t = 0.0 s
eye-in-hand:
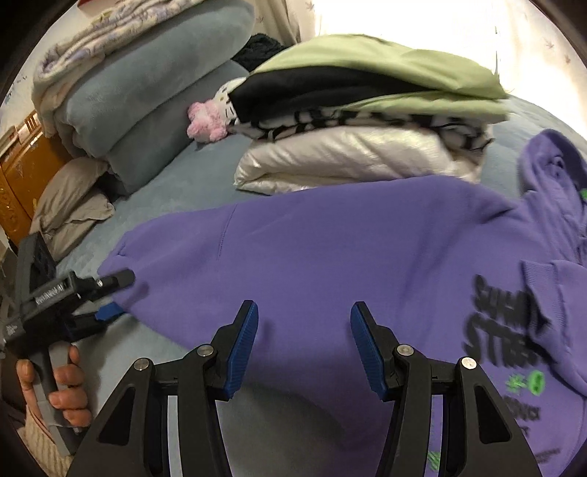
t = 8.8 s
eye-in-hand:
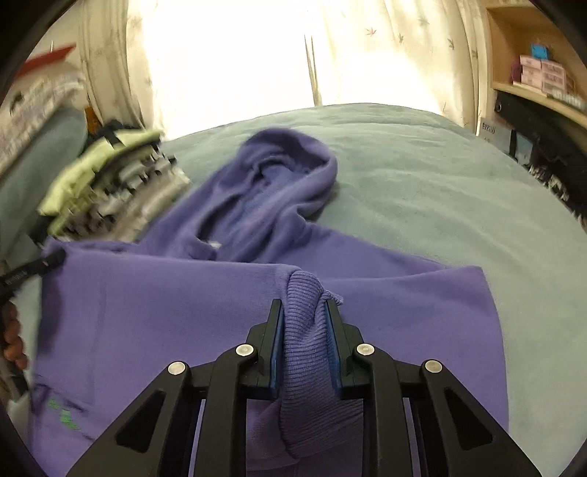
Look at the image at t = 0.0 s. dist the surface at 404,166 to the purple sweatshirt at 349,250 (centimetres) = 10.5
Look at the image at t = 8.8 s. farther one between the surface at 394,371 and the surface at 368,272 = surface at 368,272
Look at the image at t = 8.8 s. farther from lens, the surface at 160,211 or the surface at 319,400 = surface at 160,211
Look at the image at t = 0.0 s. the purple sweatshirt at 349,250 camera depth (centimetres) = 16.5
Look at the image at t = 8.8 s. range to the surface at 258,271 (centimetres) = 13.3
